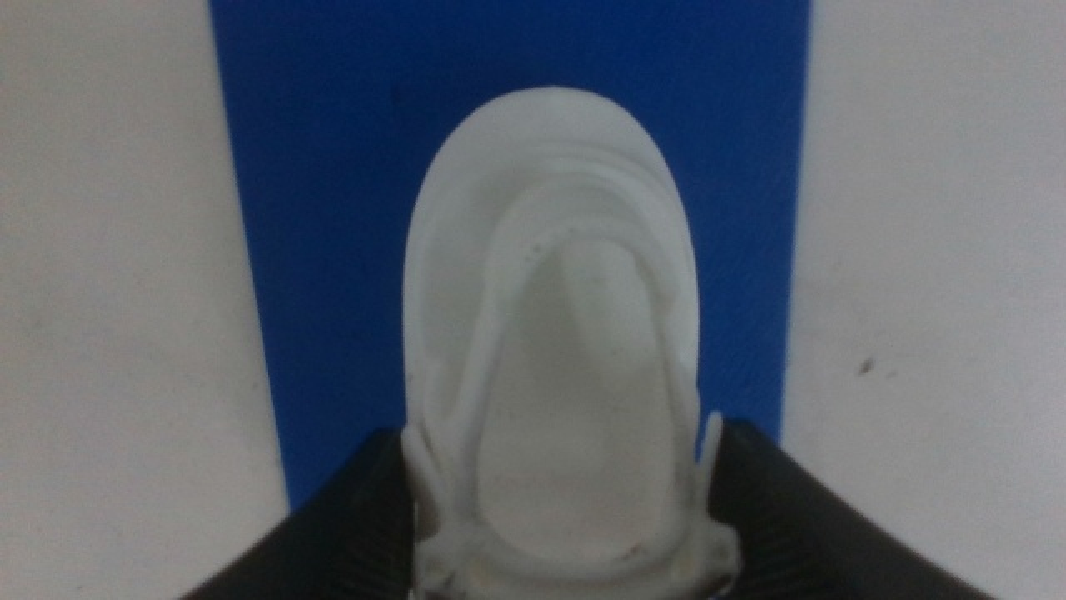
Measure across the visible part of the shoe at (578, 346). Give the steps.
Real size ~ 6.2 cm
Opposite edges: (405, 360), (697, 337)
Apparent size = sqrt((697 - 405)**2 + (360 - 337)**2) = 293 px
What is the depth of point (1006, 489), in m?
0.172
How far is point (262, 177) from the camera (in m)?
0.151
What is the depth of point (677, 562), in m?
0.131
